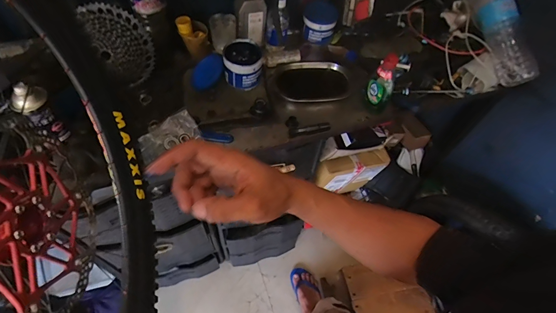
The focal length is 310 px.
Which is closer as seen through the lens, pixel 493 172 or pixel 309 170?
pixel 309 170

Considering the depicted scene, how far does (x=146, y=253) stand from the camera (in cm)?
59.5

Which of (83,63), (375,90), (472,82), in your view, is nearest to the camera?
(83,63)

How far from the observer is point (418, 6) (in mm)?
1009

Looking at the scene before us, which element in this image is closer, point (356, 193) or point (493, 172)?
point (493, 172)

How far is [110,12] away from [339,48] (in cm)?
61.6

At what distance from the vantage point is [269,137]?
2.477 ft

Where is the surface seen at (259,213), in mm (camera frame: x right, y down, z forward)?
(-18, 55, 304)

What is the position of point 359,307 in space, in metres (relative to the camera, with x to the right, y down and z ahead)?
(0.255, 0.474, 0.988)

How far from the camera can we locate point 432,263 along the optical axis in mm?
414

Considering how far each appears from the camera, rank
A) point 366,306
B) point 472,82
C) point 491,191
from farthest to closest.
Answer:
point 491,191, point 366,306, point 472,82

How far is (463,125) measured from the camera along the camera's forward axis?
1.066 metres

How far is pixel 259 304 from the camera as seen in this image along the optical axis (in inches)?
53.43

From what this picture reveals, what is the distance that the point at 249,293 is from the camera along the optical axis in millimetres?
1392

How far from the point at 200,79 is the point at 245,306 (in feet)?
3.283

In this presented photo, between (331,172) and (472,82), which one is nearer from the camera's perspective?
(472,82)

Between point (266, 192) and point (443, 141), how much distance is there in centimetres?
113.4

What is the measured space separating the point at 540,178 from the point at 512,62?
349 mm

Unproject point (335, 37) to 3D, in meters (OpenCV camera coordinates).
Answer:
(0.182, -0.378, 0.998)

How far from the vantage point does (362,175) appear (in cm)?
124.7

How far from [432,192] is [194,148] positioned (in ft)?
4.006

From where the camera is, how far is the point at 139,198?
610 millimetres

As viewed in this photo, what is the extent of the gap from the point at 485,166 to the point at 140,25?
115.1 centimetres
